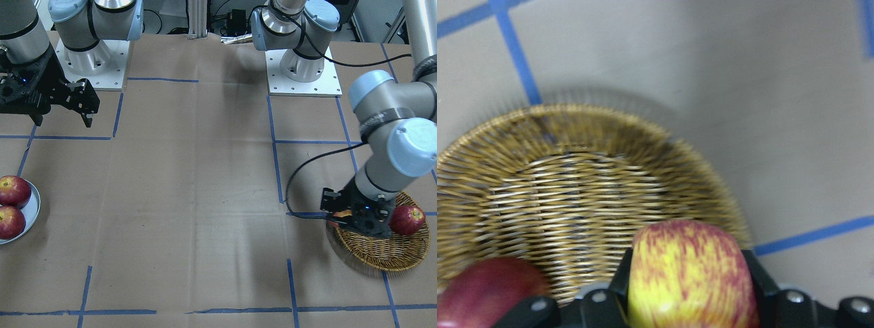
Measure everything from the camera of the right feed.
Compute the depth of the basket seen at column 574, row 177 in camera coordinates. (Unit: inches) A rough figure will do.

I'd estimate 9 in.

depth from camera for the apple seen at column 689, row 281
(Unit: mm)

Approximately 120 mm.

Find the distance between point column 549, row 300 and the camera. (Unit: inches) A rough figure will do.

That's 4 in.

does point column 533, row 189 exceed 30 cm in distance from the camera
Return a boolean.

false

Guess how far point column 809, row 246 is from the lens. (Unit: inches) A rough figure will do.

10 in.

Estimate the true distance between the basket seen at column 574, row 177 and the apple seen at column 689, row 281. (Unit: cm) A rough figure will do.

It's about 14 cm.

